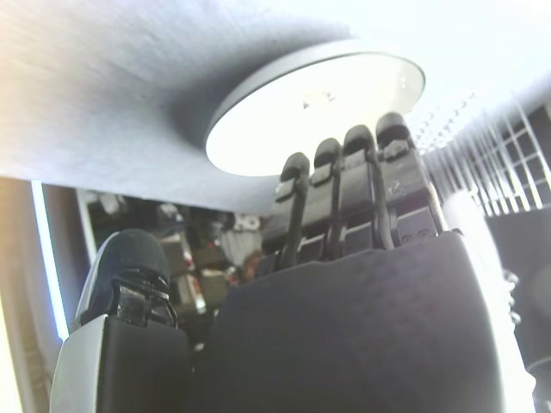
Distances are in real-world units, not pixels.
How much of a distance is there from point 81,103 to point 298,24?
143 mm

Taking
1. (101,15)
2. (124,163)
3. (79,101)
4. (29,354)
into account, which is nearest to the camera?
(101,15)

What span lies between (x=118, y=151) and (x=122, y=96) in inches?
2.98

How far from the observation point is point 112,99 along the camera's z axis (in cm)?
18.1

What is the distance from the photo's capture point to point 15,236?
44.2cm

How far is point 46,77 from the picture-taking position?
0.484 feet

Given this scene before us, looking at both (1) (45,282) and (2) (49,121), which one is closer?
(2) (49,121)

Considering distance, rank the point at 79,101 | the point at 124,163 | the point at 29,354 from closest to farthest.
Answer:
the point at 79,101, the point at 124,163, the point at 29,354

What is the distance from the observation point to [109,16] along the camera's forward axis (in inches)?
5.05

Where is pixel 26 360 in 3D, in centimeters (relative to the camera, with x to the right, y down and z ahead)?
(-37.9, 20.0, 38.8)

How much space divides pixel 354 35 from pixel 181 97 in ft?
0.43

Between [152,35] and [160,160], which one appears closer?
[152,35]

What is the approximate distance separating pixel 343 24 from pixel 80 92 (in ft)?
0.55

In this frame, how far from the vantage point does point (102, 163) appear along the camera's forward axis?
0.832 ft

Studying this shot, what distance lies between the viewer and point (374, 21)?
19.1cm

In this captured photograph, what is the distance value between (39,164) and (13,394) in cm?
36.2

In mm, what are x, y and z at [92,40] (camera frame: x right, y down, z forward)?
(-99, -88, 137)

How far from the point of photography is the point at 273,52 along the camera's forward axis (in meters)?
0.19

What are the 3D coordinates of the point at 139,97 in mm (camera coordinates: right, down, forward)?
(-103, -81, 188)

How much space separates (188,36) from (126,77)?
0.152 ft

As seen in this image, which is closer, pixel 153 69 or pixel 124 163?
pixel 153 69

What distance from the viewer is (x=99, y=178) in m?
0.28

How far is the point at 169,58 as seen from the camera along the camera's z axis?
16.5 cm
